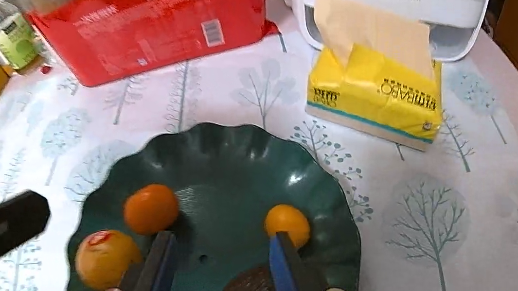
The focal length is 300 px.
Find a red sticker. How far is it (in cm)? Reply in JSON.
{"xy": [99, 238], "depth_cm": 20.4}
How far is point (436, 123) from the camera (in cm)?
21.1
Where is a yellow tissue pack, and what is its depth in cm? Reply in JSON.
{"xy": [382, 97], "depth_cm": 23.1}
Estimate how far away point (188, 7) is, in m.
0.307
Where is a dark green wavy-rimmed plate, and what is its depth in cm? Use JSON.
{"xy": [222, 144], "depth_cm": 27.3}
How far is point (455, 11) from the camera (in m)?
0.224
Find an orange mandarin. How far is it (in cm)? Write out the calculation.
Pixel: (151, 208)
Edges: (124, 223), (177, 197)
Span in pixels = sqrt((177 - 124)^2 + (223 - 197)^2) = 59 px
True span ≈ 4.8 cm
Distance = focal length * true span / span in pixels = 300 * 4.8 / 59 = 24.4 cm
